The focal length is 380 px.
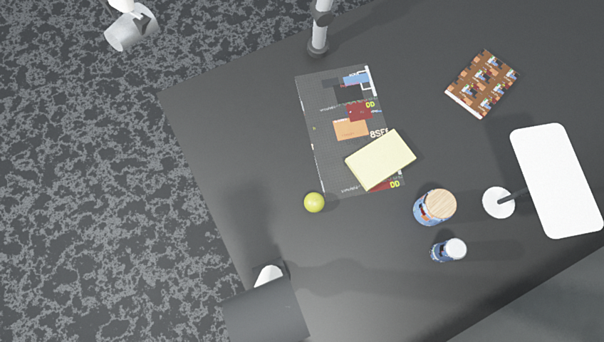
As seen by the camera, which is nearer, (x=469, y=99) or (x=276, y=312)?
(x=276, y=312)

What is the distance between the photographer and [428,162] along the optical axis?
3.934 feet

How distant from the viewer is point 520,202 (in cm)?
116.7

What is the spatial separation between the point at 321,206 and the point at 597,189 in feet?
2.837

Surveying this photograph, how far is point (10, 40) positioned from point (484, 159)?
245.6 centimetres

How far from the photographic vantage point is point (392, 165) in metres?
1.166

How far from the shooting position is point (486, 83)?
4.146 feet

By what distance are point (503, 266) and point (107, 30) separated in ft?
4.022

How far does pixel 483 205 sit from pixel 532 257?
198 millimetres

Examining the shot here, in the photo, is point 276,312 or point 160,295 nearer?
point 276,312

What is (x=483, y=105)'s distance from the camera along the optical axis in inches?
48.81

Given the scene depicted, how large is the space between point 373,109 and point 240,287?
1025 millimetres

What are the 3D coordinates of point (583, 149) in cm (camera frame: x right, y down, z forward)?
(90.1, -6.7, 122.3)

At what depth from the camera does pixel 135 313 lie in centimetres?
170.4

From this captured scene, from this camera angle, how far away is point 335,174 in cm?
118.1

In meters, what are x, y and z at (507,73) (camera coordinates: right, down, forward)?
(0.686, -0.325, 1.277)

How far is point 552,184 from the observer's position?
0.902m

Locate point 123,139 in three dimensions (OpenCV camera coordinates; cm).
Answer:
(-90.9, -16.1, 194.7)

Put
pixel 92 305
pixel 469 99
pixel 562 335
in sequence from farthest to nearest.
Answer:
pixel 92 305 > pixel 469 99 > pixel 562 335

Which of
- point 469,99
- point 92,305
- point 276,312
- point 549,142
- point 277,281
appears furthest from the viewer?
point 92,305

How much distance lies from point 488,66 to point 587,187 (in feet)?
1.796

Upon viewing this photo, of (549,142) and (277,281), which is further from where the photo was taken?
(549,142)

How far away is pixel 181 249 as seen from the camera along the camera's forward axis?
5.877 ft
